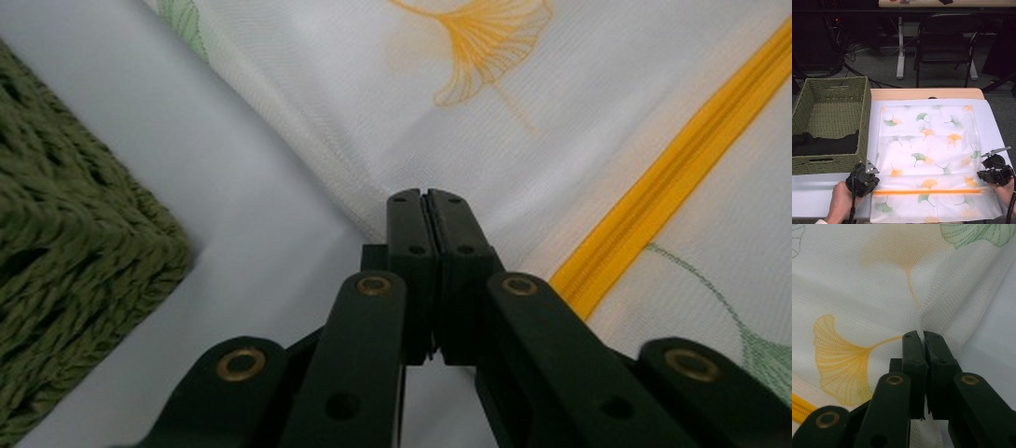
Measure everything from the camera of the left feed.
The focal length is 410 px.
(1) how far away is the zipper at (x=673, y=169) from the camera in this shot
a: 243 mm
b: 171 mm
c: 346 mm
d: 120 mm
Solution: d
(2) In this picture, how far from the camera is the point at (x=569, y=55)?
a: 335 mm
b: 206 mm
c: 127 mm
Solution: c
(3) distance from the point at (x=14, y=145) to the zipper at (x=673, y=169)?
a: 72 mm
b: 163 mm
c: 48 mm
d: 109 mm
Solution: b
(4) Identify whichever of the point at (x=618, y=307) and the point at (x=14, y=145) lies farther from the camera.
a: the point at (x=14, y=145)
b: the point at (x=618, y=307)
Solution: b
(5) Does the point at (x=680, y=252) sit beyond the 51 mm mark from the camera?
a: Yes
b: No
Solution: a
